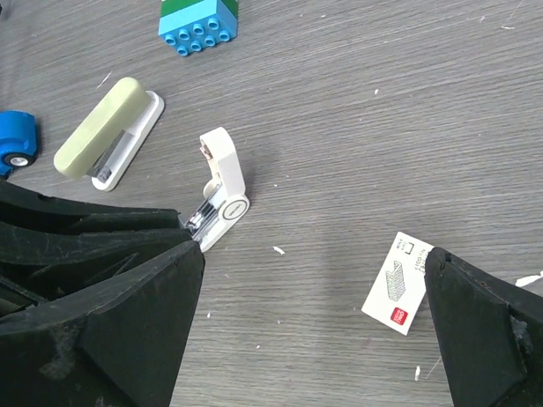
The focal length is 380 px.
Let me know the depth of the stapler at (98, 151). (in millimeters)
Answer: 332 mm
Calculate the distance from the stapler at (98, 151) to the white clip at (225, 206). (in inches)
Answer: 5.7 in
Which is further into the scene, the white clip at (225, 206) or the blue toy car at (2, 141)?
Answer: the blue toy car
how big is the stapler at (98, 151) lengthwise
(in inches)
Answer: 3.8 in
